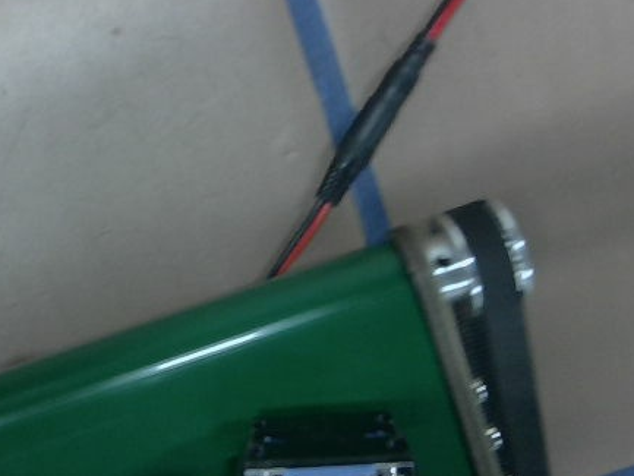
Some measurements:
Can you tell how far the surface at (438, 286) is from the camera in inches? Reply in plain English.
By my estimate, the surface at (438, 286) is 6.4 in from the camera.
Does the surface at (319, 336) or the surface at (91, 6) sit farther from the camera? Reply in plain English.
Of the two, the surface at (319, 336) and the surface at (91, 6), the farther is the surface at (91, 6).
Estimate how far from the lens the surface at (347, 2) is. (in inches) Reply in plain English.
The distance between the camera and the surface at (347, 2) comes out to 8.7 in.
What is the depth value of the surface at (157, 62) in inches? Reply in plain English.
The range from the camera to the surface at (157, 62) is 8.5 in.
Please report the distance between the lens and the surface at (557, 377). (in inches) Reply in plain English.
The camera is separated from the surface at (557, 377) by 9.8 in.
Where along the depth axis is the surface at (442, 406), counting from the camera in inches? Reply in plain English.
The surface at (442, 406) has a depth from the camera of 6.6 in.
